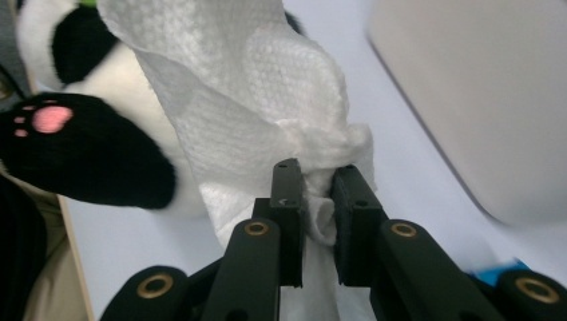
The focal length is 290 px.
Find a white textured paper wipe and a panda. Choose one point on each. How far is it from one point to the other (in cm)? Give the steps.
White textured paper wipe: at (246, 82), depth ≈ 9.7 cm
Panda: at (88, 146), depth ≈ 12.4 cm
Gap in the image plane ≈ 7.4 cm
Depth gap = 12.4 − 9.7 = 2.7 cm
Total distance = √(gap in the image plane² + depth gap²) = √(7.4² + 2.7²) = 7.9 cm
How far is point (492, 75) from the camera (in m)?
0.18
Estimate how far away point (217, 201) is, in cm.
9.6
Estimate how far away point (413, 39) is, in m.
0.24
